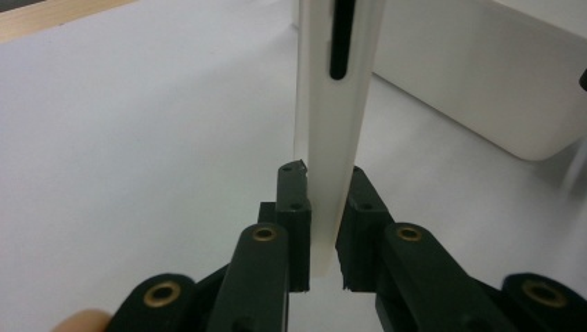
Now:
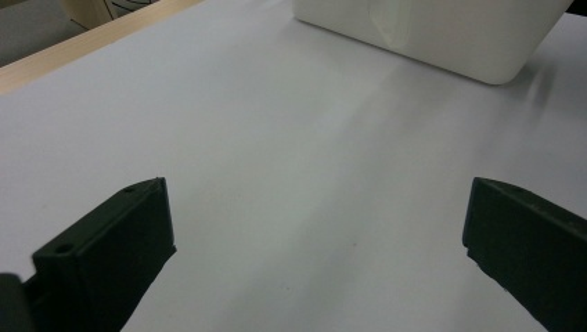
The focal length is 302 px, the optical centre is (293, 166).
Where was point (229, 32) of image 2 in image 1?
[207, 32]
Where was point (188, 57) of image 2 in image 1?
[148, 59]
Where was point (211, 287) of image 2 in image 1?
out of view
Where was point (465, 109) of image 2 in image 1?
[480, 189]
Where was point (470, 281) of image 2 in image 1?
out of view
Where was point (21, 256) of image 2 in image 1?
out of view
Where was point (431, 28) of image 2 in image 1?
[455, 74]
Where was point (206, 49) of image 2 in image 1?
[174, 51]
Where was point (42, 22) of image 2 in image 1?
out of view
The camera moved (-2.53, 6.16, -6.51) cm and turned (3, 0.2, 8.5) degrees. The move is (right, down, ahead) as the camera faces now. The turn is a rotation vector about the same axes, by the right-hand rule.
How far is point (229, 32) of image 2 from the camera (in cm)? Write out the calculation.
In image 1: (207, 32)
Lens distortion: small
Corrected for the turn = (207, 32) rotated by (-3, -0.2, -8.5) degrees = (190, 64)
Shift in x = 190 - 229 = -39 px
Pixels from centre = 190 - 293 = -103 px
Depth = (focal length · move right - pixels from centre · move ahead) / shift = (302 · (-2.53) - (-103) · (-6.51)) / (-39) = (-764.06 - 670.53) / (-39) = -1434.59 / (-39) = 36.8 cm
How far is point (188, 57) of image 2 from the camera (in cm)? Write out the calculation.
In image 1: (148, 59)
Lens distortion: small
Corrected for the turn = (148, 59) rotated by (-3, -0.2, -8.5) degrees = (136, 98)
Shift in x = 136 - 188 = -52 px
Pixels from centre = 136 - 293 = -157 px
Depth = (focal length · move right - pixels from centre · move ahead) / shift = (302 · (-2.53) - (-157) · (-6.51)) / (-52) = (-764.06 - 1022.07) / (-52) = -1786.13 / (-52) = 34.3 cm
